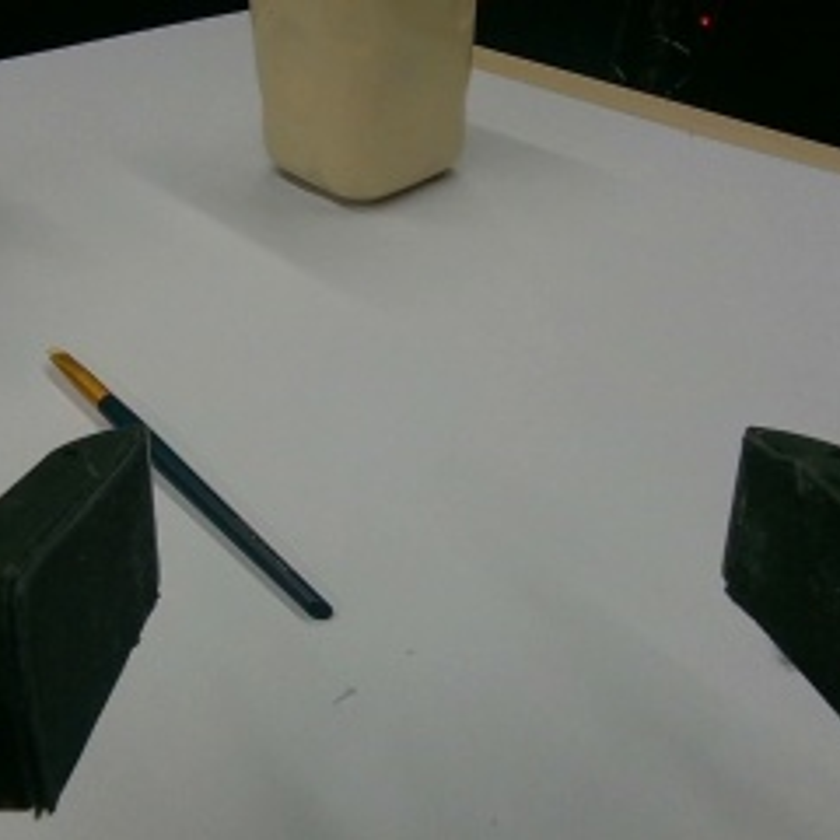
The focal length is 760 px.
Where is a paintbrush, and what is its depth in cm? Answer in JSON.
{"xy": [190, 481], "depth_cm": 22.2}
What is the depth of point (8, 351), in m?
0.279
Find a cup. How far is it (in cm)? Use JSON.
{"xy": [362, 89], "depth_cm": 32.2}
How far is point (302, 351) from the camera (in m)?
0.279
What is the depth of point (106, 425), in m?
0.250
